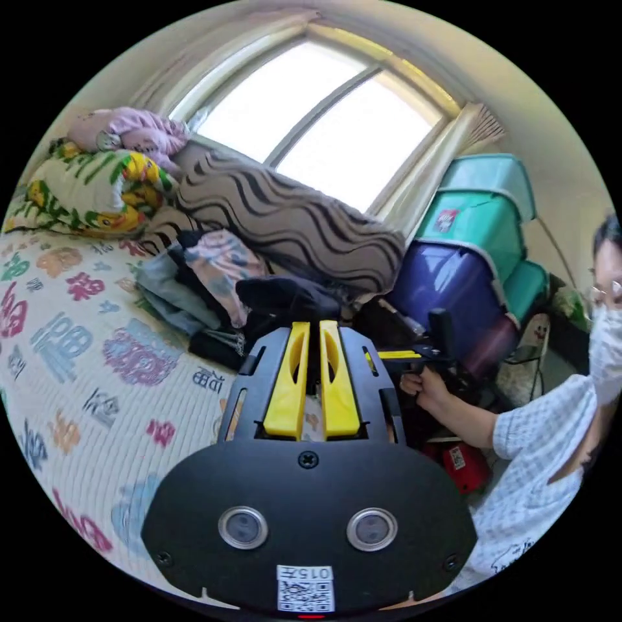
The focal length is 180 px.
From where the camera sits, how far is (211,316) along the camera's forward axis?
13.11 inches

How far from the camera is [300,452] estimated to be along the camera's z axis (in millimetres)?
48

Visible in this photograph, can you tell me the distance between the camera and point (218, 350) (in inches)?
13.05

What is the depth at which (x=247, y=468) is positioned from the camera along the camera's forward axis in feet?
0.138

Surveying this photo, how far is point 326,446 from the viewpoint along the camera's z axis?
50 mm

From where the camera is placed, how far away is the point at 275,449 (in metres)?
0.048

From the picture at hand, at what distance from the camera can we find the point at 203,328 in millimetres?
335

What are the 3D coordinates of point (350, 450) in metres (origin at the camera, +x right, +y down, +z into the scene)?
(0.011, 0.042, 0.048)

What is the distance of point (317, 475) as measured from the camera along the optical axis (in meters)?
0.042

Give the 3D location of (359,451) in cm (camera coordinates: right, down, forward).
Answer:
(1.4, 4.3, 4.8)

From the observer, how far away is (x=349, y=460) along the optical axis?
45 mm
